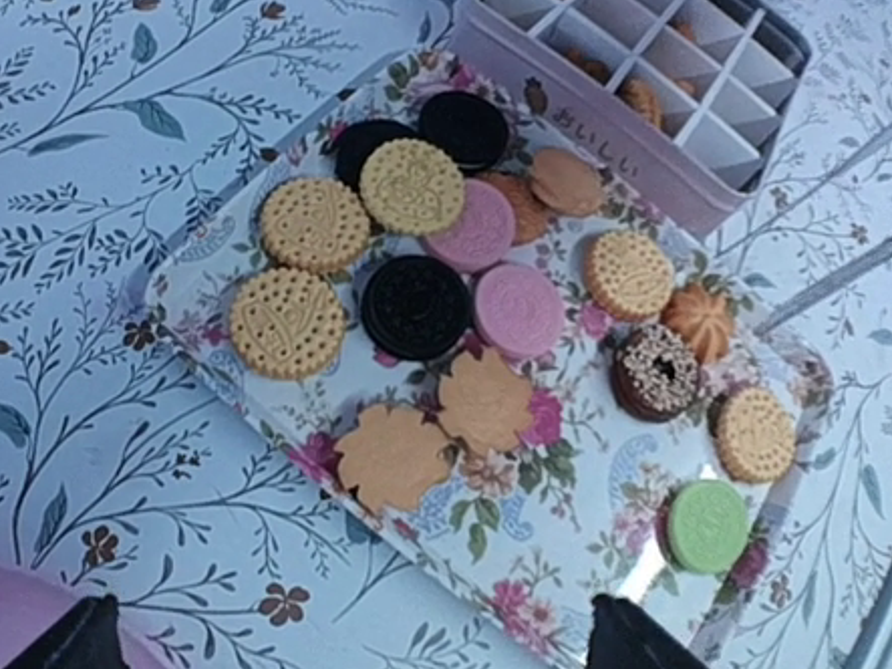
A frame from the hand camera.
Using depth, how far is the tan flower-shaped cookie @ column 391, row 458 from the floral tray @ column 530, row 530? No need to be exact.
0.07 meters
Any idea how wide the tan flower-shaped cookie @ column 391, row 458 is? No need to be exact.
0.04 meters
